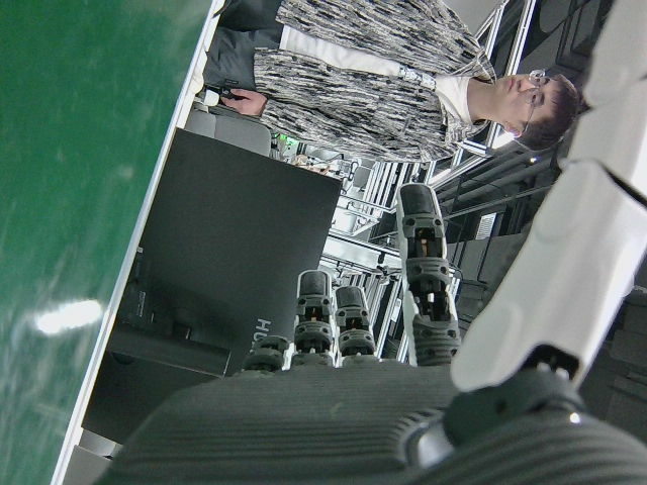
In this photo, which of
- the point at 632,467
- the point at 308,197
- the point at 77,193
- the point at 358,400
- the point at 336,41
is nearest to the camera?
the point at 632,467

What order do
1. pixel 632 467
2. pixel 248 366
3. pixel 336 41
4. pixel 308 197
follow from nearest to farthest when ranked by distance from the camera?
pixel 632 467 → pixel 248 366 → pixel 308 197 → pixel 336 41

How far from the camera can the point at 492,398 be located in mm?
77

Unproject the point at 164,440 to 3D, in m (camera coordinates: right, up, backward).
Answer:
(-0.031, -0.037, -0.089)

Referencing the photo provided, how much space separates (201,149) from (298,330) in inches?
17.40

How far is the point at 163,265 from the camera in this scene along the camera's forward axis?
64.5 centimetres

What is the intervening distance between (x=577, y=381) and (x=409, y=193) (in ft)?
0.448

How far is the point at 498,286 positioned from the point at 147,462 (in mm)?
72

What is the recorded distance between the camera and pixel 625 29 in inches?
3.27

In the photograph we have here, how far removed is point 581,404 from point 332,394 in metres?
0.047

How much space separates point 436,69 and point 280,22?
456 mm

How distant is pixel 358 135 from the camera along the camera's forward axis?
4.673 ft

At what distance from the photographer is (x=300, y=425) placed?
0.088 meters

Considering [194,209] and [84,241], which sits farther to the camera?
[194,209]

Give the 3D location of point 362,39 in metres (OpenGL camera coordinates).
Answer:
(0.104, 0.570, -1.294)

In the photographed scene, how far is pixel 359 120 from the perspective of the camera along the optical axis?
139.9 cm

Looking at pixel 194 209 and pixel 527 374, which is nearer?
pixel 527 374

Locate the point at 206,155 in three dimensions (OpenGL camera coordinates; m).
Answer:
(-0.152, 0.117, -0.603)

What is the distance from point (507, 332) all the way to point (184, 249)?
0.599 m

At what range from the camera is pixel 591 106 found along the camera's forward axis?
0.082m

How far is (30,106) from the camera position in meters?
0.188

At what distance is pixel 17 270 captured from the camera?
0.203 m
